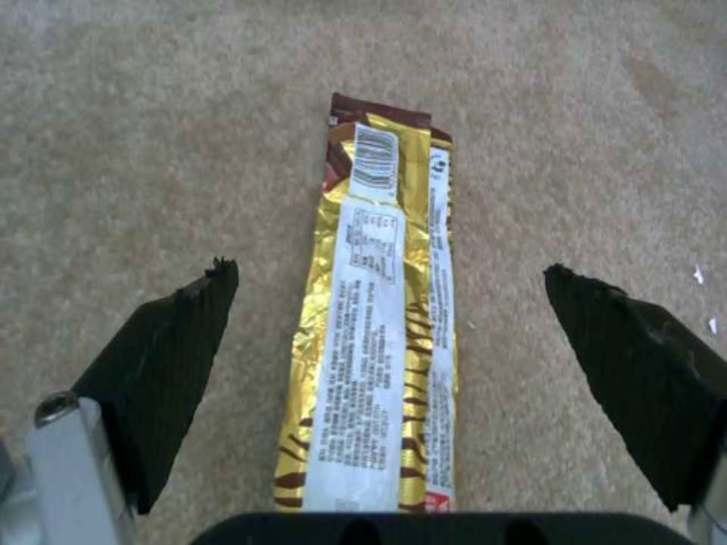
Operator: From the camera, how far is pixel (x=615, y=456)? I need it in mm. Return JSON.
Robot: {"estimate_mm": 177}
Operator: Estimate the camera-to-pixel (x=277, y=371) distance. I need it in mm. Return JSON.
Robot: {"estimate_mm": 157}
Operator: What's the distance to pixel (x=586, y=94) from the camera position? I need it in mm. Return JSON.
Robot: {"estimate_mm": 309}
